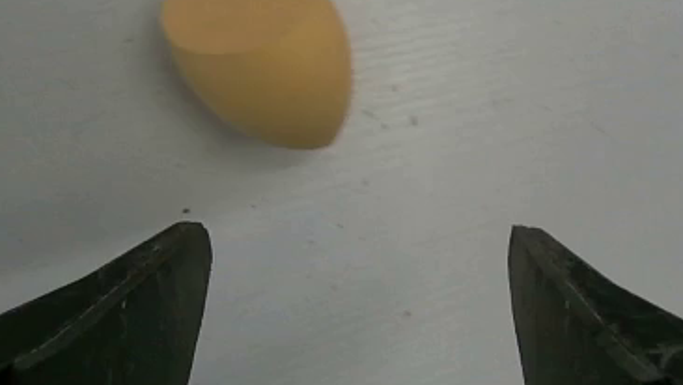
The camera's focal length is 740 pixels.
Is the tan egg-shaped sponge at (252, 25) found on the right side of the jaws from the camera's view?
Nope.

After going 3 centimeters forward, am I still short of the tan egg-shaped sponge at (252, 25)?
Yep.

